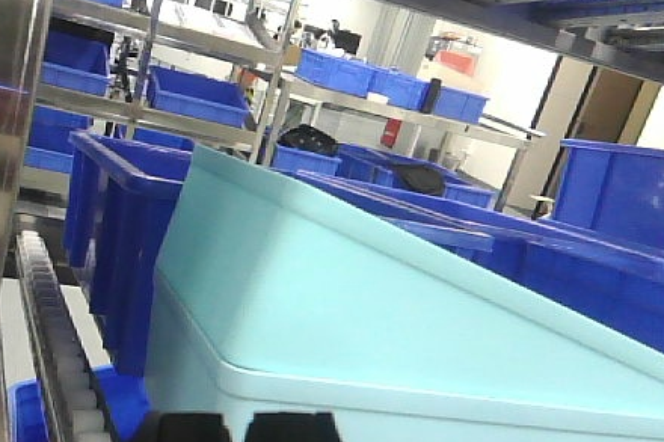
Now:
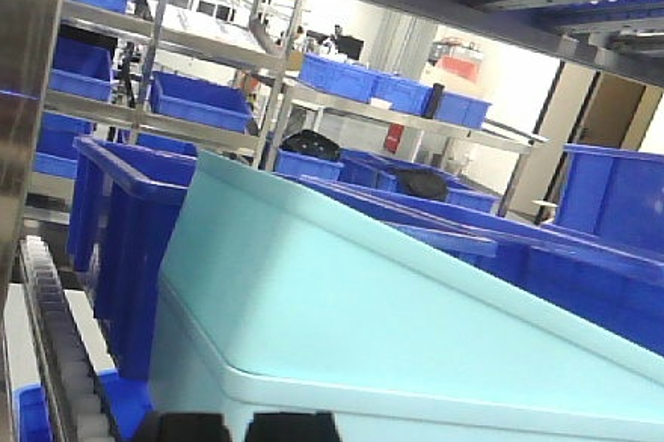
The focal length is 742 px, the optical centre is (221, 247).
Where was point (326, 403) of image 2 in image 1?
[324, 399]
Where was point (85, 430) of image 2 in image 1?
[80, 426]
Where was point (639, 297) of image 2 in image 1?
[636, 292]
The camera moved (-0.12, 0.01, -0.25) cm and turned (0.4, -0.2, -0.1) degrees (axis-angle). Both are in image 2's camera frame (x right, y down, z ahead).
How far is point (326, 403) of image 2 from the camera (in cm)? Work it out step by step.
Match in image 1: (324, 399)
Lens distortion: small
With the camera's turn undone = (324, 399) rotated by (-0.4, 0.2, 0.1) degrees = (327, 405)
Parallax in y = 405 − 403 = 2 px, too small to triangulate
Depth ≈ 40.4 cm
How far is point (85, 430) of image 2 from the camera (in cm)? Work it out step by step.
Match in image 1: (80, 426)
Lens distortion: small
With the camera's turn undone = (80, 426) rotated by (-0.4, 0.2, 0.1) degrees = (82, 431)
Parallax in x = 82 − 85 = -3 px, too small to triangulate
Depth ≈ 44.4 cm
